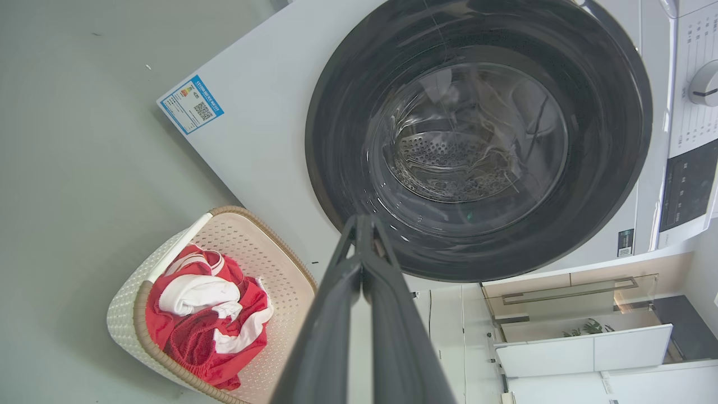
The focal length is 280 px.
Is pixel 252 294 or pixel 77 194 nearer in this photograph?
pixel 77 194

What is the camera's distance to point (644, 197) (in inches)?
16.98

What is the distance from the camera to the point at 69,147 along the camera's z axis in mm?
370

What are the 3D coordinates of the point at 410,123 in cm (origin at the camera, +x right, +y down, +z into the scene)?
(8.3, -15.8, 46.5)

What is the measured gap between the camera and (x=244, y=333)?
494 mm

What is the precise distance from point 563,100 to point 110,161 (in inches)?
26.42

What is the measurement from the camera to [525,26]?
304 millimetres

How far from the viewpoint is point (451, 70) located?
37.1 centimetres

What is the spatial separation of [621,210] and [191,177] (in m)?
0.779

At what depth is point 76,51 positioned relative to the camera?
400 mm

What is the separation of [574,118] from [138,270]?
0.609 meters

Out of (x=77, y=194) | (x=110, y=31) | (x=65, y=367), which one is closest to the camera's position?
(x=65, y=367)

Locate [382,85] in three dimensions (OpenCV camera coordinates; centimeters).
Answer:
(2.9, -18.9, 39.2)

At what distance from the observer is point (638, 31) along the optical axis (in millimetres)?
295

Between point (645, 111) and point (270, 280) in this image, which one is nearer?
point (645, 111)

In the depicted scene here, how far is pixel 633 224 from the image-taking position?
0.454 m

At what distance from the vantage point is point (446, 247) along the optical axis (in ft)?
1.795

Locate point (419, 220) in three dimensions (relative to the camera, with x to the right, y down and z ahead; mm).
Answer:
(118, 9, 556)

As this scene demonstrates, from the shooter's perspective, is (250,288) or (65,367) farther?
(250,288)

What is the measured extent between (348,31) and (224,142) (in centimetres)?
29.5

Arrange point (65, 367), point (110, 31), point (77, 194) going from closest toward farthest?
point (65, 367)
point (77, 194)
point (110, 31)

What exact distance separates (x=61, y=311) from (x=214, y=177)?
343mm

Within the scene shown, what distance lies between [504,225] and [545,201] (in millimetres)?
78
